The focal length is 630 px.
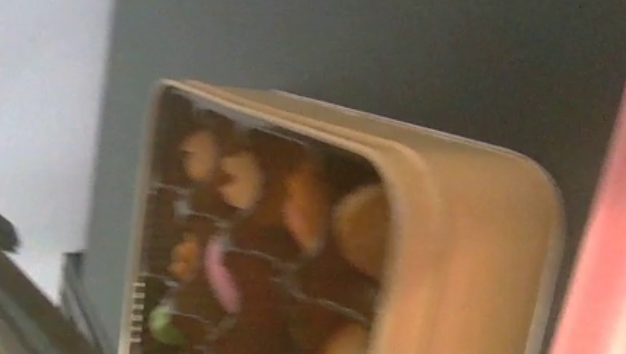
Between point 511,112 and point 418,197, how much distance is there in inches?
2.35

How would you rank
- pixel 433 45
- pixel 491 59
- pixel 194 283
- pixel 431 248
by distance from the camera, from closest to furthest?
1. pixel 431 248
2. pixel 491 59
3. pixel 433 45
4. pixel 194 283

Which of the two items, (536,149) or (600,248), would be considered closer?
(600,248)

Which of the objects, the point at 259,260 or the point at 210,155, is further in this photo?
the point at 210,155

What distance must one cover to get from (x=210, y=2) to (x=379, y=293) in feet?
0.819

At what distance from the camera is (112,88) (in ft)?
1.816

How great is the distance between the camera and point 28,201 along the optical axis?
0.655 meters

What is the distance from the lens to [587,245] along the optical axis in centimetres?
14.6

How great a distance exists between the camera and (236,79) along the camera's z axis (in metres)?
0.342

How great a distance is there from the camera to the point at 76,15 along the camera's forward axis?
24.55 inches

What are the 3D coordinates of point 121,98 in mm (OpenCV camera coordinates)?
(-160, -66, 529)

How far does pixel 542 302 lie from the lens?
0.562 ft

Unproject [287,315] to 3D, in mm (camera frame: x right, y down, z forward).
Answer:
(-9, 48, 217)

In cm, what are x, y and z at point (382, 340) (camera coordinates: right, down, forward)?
(1.6, 3.7, 14.4)

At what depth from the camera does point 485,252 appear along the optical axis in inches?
6.10

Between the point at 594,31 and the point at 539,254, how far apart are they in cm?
6.0

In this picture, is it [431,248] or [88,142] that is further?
[88,142]

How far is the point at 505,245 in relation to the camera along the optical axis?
159 mm

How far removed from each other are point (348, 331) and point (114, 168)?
1.312 ft

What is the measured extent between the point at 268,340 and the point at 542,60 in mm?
127

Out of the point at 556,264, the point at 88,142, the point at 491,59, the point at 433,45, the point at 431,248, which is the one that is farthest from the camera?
the point at 88,142

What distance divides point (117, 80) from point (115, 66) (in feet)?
0.043

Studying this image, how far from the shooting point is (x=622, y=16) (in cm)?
15.5
